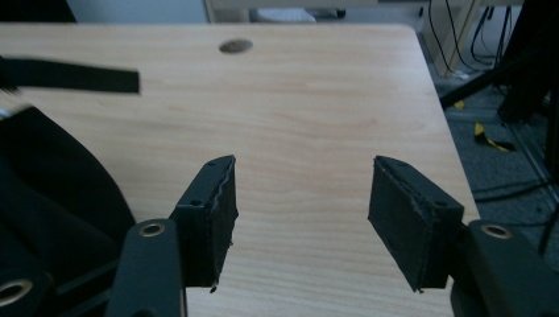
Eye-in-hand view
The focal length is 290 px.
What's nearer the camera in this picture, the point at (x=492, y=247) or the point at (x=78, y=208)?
Looking at the point at (x=492, y=247) and the point at (x=78, y=208), the camera sits closer to the point at (x=492, y=247).
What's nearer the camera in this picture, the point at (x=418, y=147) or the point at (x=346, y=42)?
Looking at the point at (x=418, y=147) and the point at (x=346, y=42), the camera sits closer to the point at (x=418, y=147).
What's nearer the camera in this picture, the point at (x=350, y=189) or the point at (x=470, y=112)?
Looking at the point at (x=350, y=189) and the point at (x=470, y=112), the camera sits closer to the point at (x=350, y=189).
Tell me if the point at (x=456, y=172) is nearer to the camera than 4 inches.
No
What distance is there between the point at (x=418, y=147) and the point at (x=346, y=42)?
The point at (x=418, y=147) and the point at (x=346, y=42) are 8.5 inches apart.
